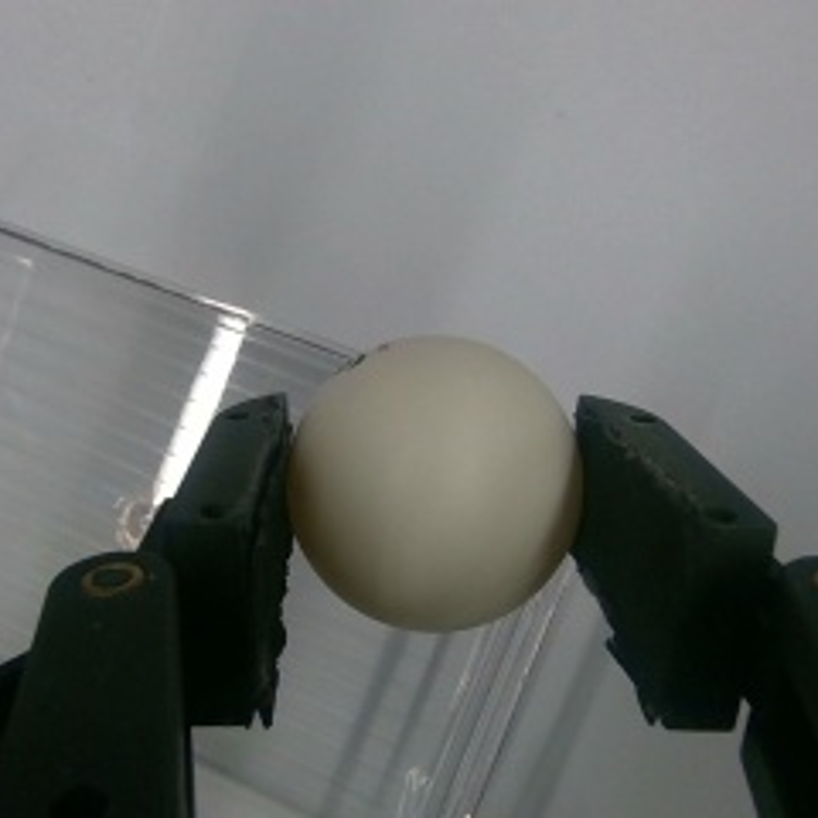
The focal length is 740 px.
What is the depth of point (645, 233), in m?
0.24
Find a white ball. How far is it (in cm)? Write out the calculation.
Pixel: (434, 451)
Edges: (291, 483), (577, 483)
Span in pixels = 577 - 291 = 286 px
Physical span ≈ 3.3 cm
Depth = focal length · physical span / span in pixels = 740 · 3.3 / 286 = 8.5 cm
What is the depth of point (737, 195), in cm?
23.9
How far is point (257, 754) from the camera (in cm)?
26.4
